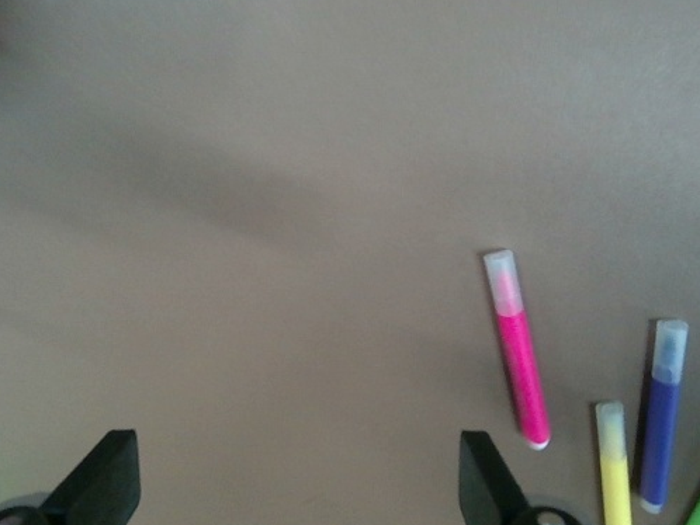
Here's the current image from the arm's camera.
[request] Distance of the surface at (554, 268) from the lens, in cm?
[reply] Maybe 31.3 cm.
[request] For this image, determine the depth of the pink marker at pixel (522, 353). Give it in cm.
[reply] Around 32.4 cm.
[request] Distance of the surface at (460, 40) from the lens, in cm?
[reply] Roughly 27.5 cm from the viewpoint.
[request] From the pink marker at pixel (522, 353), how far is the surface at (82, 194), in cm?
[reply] roughly 27.9 cm
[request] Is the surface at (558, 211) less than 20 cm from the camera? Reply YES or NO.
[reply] NO
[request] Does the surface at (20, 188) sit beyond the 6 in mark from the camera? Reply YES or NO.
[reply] YES
